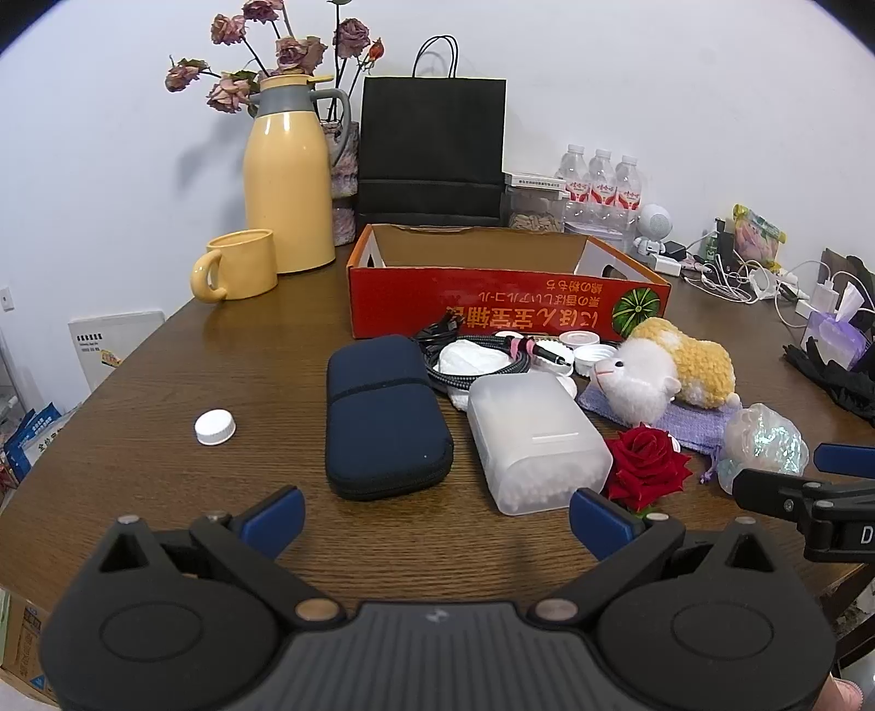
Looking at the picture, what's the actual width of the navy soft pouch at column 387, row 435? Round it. About 3in.
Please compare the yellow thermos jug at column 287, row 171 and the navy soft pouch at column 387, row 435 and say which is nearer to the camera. The navy soft pouch.
